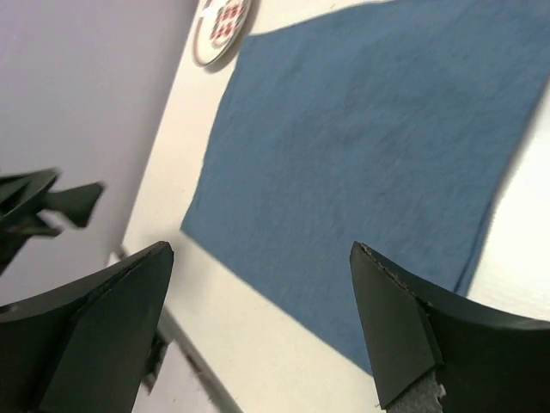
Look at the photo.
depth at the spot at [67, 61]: 0.744 m.
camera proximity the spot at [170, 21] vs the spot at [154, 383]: The spot at [154, 383].
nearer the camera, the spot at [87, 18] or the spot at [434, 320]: The spot at [434, 320].
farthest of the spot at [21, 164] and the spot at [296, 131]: The spot at [21, 164].
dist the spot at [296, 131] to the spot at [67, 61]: 0.621 m.
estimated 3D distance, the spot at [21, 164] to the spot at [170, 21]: 0.496 m.
